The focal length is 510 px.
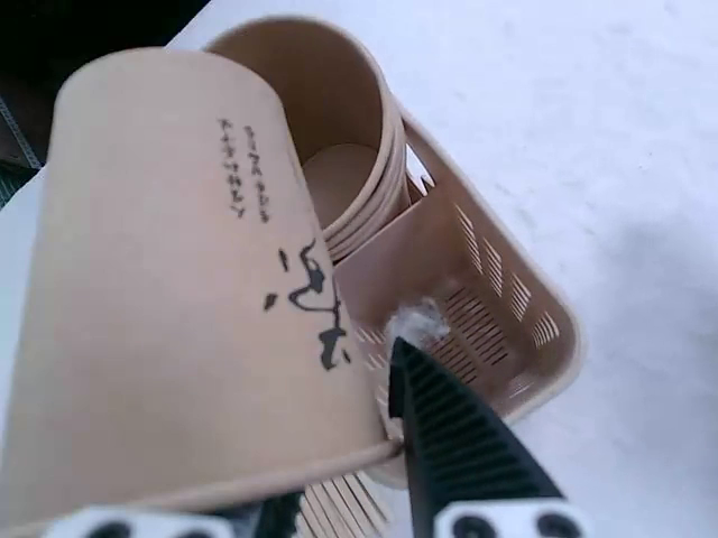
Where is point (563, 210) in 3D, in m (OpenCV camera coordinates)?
(0.118, -0.030, 0.281)

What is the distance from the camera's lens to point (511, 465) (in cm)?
12.2

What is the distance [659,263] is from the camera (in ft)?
0.880

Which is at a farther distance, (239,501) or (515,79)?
(515,79)

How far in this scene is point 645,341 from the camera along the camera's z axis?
0.266 meters

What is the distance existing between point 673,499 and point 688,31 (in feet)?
0.807

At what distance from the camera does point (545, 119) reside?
287 millimetres

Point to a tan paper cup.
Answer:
[169, 281]

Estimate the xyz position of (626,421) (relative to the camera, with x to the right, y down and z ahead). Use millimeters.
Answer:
(143, 81, 264)

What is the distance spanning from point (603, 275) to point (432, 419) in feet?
0.585

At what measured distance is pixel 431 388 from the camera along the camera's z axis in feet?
0.502

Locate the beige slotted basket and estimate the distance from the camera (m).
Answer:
(494, 304), 0.272 m

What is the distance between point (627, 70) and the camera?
28.0 centimetres

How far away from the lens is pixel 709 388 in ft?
0.844

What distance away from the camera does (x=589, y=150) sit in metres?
0.281

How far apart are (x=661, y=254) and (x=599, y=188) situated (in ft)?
0.152

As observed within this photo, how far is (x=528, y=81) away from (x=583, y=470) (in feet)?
0.699
